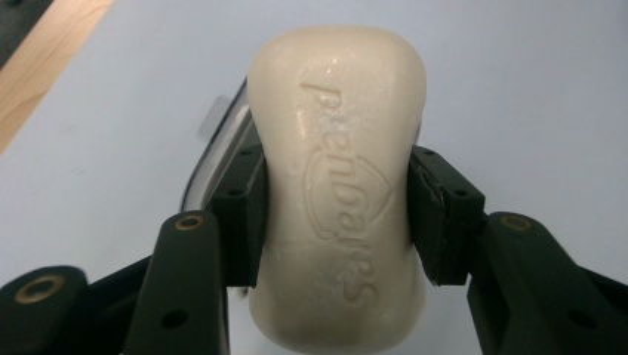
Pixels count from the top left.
Measured from the camera, the spot at pixel (197,289) is two inches away.
The spot at pixel (360,62) is at a depth of three inches.
The estimated depth of the spot at pixel (376,139) from the camera is three inches.
The scene depth at the spot at pixel (587,83) is eight inches.
The distance of the spot at pixel (74,37) from the spot at pixel (587,83) is about fourteen inches.
In the real scene, the spot at pixel (139,339) and the spot at pixel (233,98) are separated by seven inches, point to point.
Judging by eye, the spot at pixel (233,98) is eight inches from the camera.
Seen from the camera, the spot at pixel (139,339) lies at a depth of two inches.
